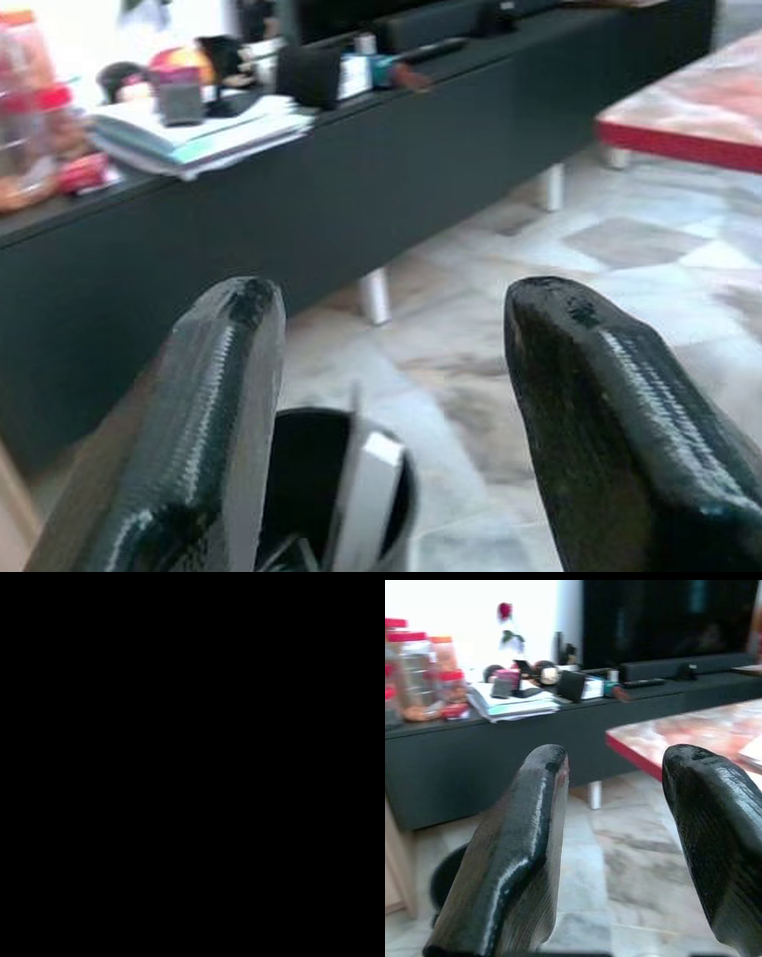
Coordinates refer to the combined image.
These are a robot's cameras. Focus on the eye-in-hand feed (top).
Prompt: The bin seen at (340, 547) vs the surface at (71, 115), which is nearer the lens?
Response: the bin seen at (340, 547)

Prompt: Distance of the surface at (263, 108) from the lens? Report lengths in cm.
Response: 100.3 cm

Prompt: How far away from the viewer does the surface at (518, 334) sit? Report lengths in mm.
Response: 98 mm

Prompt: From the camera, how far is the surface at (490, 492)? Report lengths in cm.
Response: 111.3 cm

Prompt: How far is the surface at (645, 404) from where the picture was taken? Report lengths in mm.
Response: 65 mm

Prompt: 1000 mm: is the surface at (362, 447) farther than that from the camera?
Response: no

